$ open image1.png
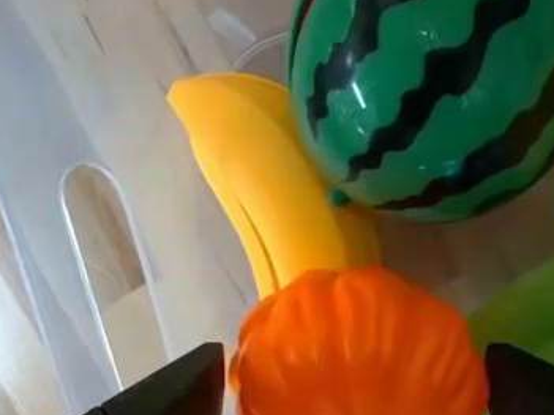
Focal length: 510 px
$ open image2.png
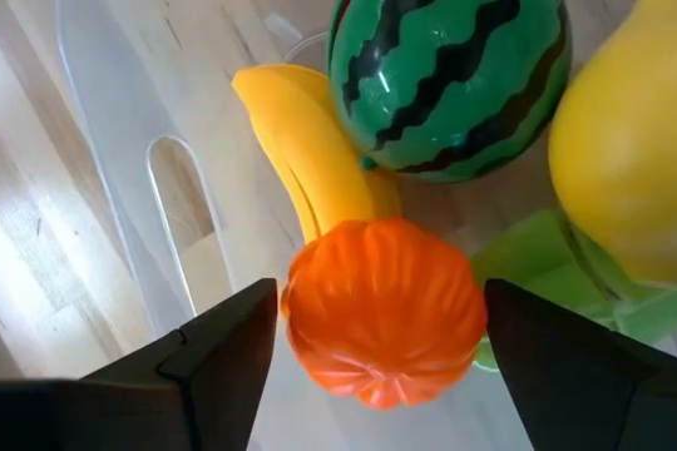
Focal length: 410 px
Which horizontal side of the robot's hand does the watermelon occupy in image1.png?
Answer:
Right
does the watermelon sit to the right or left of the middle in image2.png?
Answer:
Right
